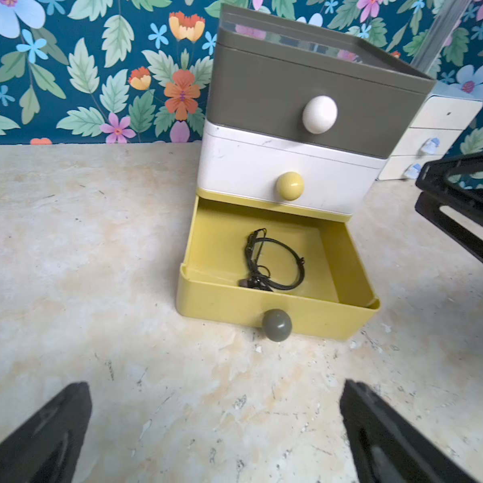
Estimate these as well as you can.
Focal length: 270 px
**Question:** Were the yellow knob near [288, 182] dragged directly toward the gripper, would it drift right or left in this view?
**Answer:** left

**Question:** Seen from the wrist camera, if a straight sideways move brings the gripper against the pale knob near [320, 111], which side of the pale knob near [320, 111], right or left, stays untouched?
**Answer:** right

